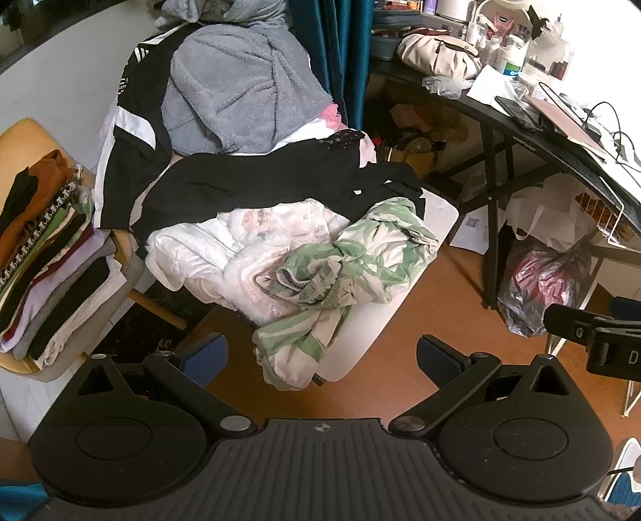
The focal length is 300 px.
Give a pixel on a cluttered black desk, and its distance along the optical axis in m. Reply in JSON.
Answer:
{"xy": [490, 116], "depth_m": 0.527}

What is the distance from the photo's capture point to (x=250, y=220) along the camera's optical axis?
0.520m

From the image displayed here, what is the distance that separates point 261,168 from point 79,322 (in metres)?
0.524

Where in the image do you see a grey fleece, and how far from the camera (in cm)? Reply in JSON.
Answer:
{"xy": [236, 88], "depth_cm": 49.7}

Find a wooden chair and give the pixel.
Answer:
(24, 132)

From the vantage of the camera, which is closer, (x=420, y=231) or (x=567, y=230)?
(x=420, y=231)

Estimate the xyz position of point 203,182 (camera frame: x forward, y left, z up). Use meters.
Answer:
(0.501, 0.216, 0.152)

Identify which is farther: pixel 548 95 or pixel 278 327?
pixel 548 95

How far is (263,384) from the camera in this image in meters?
0.860

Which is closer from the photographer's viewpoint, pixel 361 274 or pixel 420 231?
pixel 361 274

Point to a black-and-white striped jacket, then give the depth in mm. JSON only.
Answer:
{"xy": [128, 132], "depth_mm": 479}

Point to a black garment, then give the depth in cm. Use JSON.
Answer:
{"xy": [272, 180], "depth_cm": 53.8}

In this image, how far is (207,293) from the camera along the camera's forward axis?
0.468 metres

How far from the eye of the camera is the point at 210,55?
18.20 inches

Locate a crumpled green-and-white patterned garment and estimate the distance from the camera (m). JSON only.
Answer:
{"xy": [353, 264], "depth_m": 0.430}

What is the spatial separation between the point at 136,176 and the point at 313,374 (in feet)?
1.649

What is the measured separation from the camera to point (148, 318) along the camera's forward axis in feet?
3.104

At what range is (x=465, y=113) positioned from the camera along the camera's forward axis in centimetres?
56.2

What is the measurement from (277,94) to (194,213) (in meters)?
0.283

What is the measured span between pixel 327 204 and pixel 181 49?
18.77 inches

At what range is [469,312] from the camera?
3.321 ft

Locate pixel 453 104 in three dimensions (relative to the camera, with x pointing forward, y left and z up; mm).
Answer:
(556, -297, 363)

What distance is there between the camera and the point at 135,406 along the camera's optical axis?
0.188 ft
